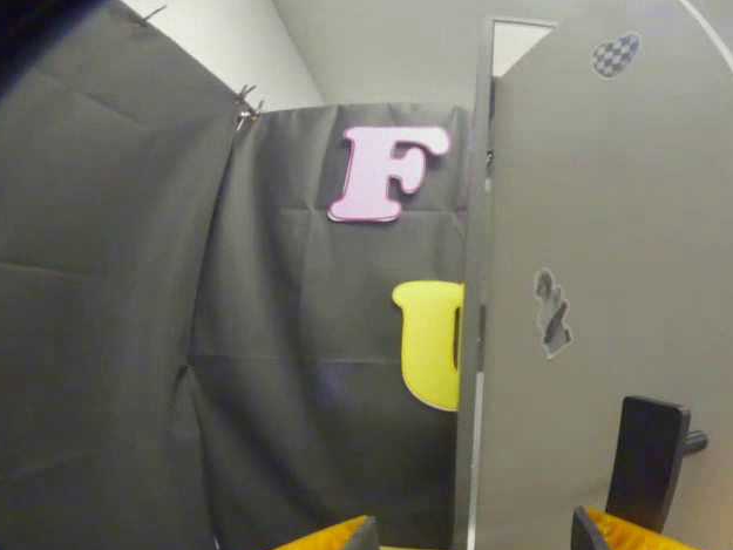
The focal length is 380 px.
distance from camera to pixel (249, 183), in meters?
1.132 m
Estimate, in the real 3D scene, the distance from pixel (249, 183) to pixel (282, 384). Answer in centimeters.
69.0 cm
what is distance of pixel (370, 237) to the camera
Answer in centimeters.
103.2 cm
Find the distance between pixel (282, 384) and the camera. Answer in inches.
37.5 in
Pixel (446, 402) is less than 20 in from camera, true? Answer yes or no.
No
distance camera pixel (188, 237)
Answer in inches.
40.2 in
